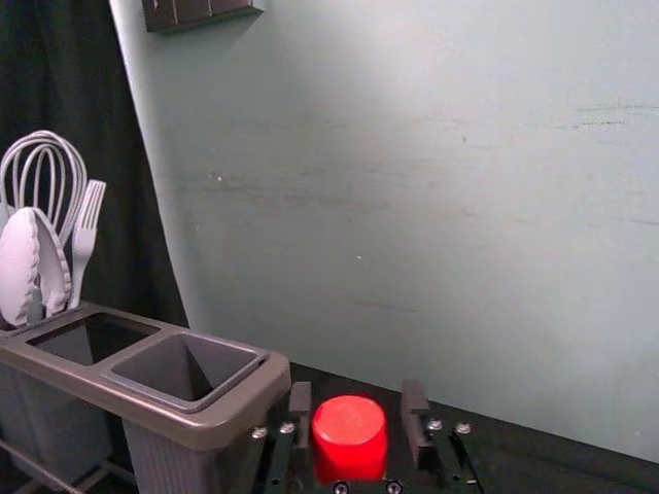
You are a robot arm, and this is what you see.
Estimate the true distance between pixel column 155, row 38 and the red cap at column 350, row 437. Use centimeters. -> About 93.3 cm.
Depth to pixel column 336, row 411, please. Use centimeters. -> About 14.6 cm.
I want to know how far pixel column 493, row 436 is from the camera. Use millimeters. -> About 362 mm.
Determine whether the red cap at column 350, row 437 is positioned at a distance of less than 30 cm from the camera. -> Yep.
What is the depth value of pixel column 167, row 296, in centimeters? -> About 90.4 cm.
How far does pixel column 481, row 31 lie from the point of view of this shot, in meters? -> About 0.561 m.
